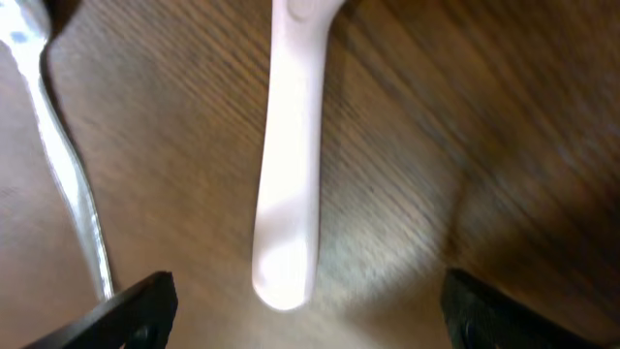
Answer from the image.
To drag the thin metal utensil at (24, 15) across to the white utensil handle at (287, 207), does it go up or down in the image? Answer in JSON. -> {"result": "down"}
Is it more than 0.1 m in a straight line from the gripper's fingertips to the thin steel utensil handle at (63, 160)? Answer in JSON. -> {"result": false}
To line up with the thin metal utensil at (24, 15), should the gripper slide right or left? Answer in JSON. -> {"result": "left"}
If the robot picked up the white utensil handle at (287, 207), would it need to carry it left or right to reach the thin steel utensil handle at (63, 160)? Answer in JSON. -> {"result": "left"}
